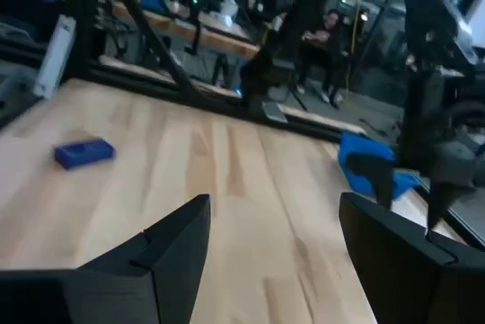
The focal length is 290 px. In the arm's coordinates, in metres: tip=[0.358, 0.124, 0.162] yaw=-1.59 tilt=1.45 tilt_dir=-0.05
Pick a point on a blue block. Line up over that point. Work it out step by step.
Blue block: pixel (77, 154)
Spot straight below the gripper: below the image
Offset right in the image ≈ -0.192 m
Offset up in the image ≈ 0.224 m
Image right, in the arm's axes = (cos(yaw), sin(yaw)) = (cos(-1.59), sin(-1.59)) = (-0.019, -1.000)
Image up, in the arm's axes = (-sin(yaw), cos(yaw)) = (1.000, -0.019)
Move = offset right * image right + offset up * image up = -0.192 * (-0.019, -1.000) + 0.224 * (1.000, -0.019) = (0.228, 0.188) m
Goal = tip + move = (0.358, 0.124) + (0.228, 0.188) = (0.586, 0.312) m
Distance to move = sqrt(0.228^2 + 0.188^2) = 0.296 m
Lined up to begin with (within 0.02 m)? 0.296 >= 0.02, so no
